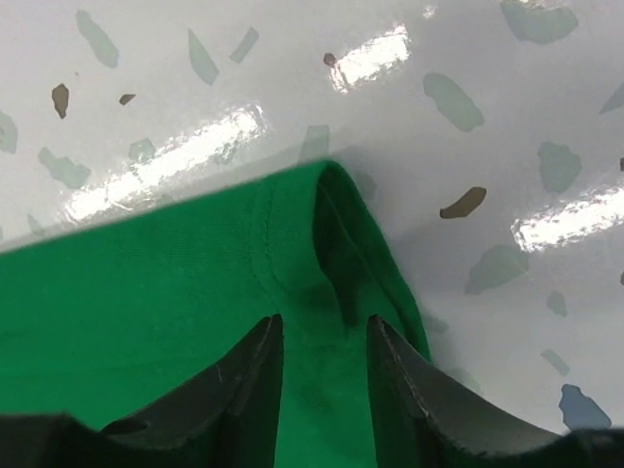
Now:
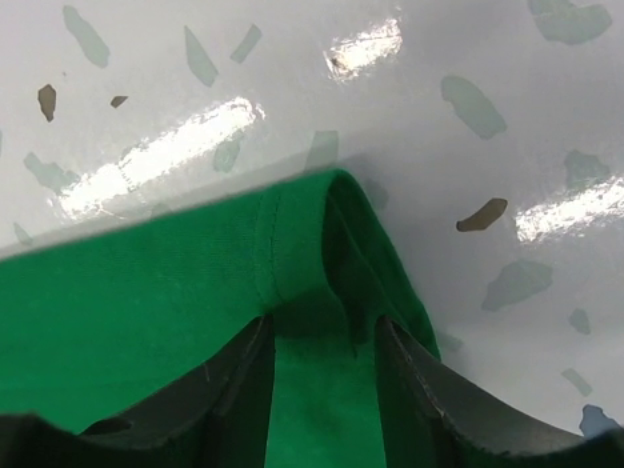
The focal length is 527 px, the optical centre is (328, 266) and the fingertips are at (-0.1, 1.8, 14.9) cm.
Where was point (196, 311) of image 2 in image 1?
[197, 295]
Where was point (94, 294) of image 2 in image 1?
[101, 280]
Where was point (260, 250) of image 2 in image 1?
[256, 235]
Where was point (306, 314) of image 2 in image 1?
[300, 297]
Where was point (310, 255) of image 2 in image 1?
[302, 240]
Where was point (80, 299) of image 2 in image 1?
[88, 285]
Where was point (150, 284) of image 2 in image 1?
[154, 269]
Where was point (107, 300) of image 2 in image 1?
[113, 286]
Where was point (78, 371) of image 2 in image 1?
[85, 355]
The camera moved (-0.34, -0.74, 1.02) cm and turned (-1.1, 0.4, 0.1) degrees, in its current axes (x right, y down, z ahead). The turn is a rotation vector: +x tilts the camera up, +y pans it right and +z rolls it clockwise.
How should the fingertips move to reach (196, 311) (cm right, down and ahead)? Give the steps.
Same point in image 1: (197, 295)
Lens distortion: small
Corrected for the turn = (197, 295) rotated by (1.1, -0.4, -0.1) degrees = (193, 285)
Shift in y = 285 - 311 = -26 px
Pixels from centre = 285 - 266 = 19 px
Depth = (focal length × move down - pixels from centre × move ahead) / shift = (527 × (-0.74) - 19 × 1.02) / (-26) = (-389.98 - 19.38) / (-26) = -409.36 / (-26) = 15.7 cm
Right of the camera = (x - centre x) × depth / focal length = (196 - 328) × 15.7 / 527 = -3.9 cm
Down from the camera = (y - centre y) × depth / focal length = (311 - 266) × 15.7 / 527 = 1.3 cm
Offset = (right, down, depth) - fingertips = (-3.9, 1.3, 15.7) - (-0.1, 1.8, 14.9) = (-3.8, -0.5, 0.8) cm
Between the fingers? maybe
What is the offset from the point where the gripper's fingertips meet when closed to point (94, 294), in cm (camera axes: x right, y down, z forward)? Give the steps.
Same point in image 1: (101, 280)
Lens distortion: small
Corrected for the turn = (101, 280) rotated by (1.1, -0.4, -0.1) degrees = (97, 270)
Shift in y = 270 - 294 = -24 px
Pixels from centre = 270 - 266 = 4 px
Depth = (focal length × move down - pixels from centre × move ahead) / shift = (527 × (-0.74) - 4 × 1.02) / (-24) = (-389.98 - 4.08) / (-24) = -394.06 / (-24) = 16.4 cm
Right of the camera = (x - centre x) × depth / focal length = (94 - 328) × 16.4 / 527 = -7.3 cm
Down from the camera = (y - centre y) × depth / focal length = (294 - 266) × 16.4 / 527 = 0.9 cm
Offset = (right, down, depth) - fingertips = (-7.3, 0.9, 16.4) - (-0.1, 1.8, 14.9) = (-7.2, -0.9, 1.5) cm
Between the fingers? no
